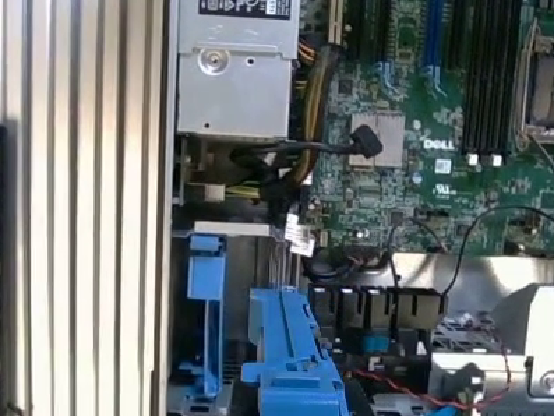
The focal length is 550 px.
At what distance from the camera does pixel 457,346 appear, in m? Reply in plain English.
Pixel 457,346 appears at a camera distance of 0.424 metres.
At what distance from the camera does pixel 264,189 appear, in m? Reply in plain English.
Pixel 264,189 appears at a camera distance of 0.400 metres.
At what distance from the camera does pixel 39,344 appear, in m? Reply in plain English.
Pixel 39,344 appears at a camera distance of 0.483 metres.
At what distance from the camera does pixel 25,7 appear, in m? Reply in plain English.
Pixel 25,7 appears at a camera distance of 0.463 metres.
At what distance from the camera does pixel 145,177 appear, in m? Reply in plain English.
Pixel 145,177 appears at a camera distance of 0.478 metres.
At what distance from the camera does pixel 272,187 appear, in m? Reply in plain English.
Pixel 272,187 appears at a camera distance of 0.400 metres.
